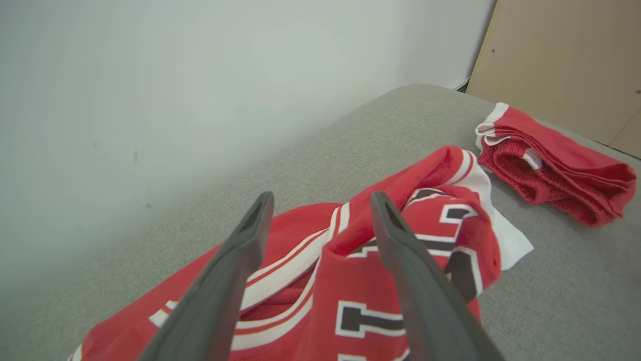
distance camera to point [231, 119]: 41.0 centimetres
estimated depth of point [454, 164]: 15.0 centimetres
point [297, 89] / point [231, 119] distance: 14.0 centimetres
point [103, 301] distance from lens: 20.2 centimetres
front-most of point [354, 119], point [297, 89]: point [354, 119]
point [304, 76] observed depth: 46.4 centimetres
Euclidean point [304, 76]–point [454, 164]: 38.1 centimetres
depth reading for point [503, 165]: 25.9 centimetres
